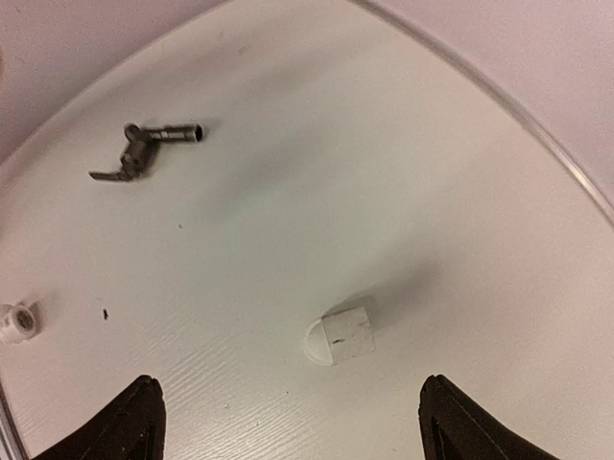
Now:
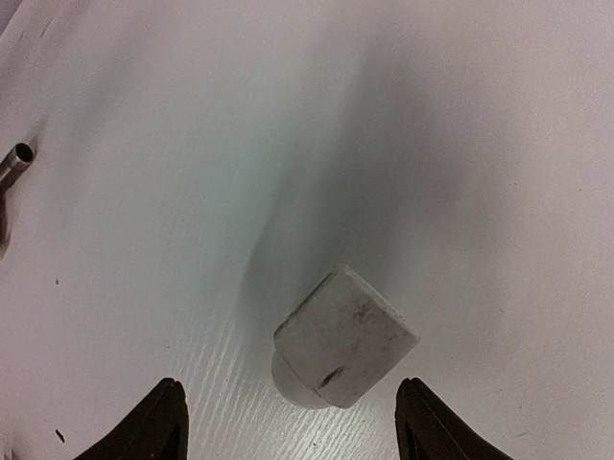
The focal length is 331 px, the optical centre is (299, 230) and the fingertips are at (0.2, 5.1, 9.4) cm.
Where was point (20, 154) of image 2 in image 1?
[196, 134]
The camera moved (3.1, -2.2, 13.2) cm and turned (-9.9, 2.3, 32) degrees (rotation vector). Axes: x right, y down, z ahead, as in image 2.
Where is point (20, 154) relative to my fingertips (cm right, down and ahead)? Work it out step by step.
In image 1: (196, 134)
Lens distortion: too large to triangulate
Depth by eye ≈ 18.3 cm
Right of the camera ≈ -21.0 cm
Down from the camera ≈ -5.7 cm
From the fingertips = (right, down, depth) - fingertips = (-21.0, -5.7, 18.3) - (0.2, 5.1, 9.4) = (-21.2, -10.8, 8.9) cm
Would the fingertips close on that exact spot? no
